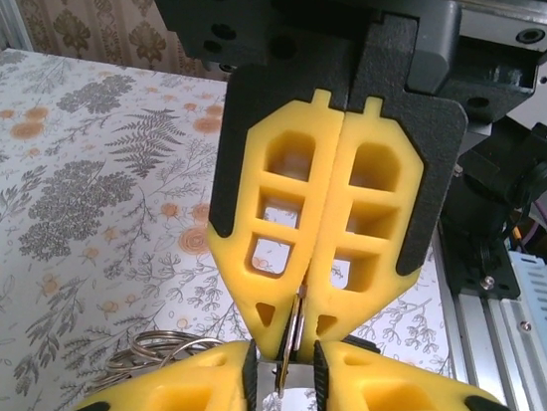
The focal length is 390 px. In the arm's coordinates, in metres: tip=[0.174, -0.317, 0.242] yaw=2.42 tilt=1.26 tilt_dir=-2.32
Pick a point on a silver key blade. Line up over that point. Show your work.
Silver key blade: pixel (283, 372)
Where the gripper would land: (287, 357)
Error right in the picture ~ -0.001 m
Error up in the picture ~ -0.002 m
Picture right, in the arm's axes = (cos(yaw), sin(yaw)) = (cos(2.42), sin(2.42)) = (-0.751, 0.661)
Picture up, in the arm's axes = (-sin(yaw), cos(yaw)) = (-0.661, -0.751)
Move = error right * picture right + error up * picture up = -0.001 * (-0.751, 0.661) + (-0.002) * (-0.661, -0.751) = (0.002, 0.001) m
New position = tip + move = (0.174, -0.317) + (0.002, 0.001) = (0.176, -0.316) m
Length of the move = sqrt(0.002**2 + 0.001**2) = 0.002 m
Lined up already (within 0.02 m)? 0.002 < 0.02, so yes
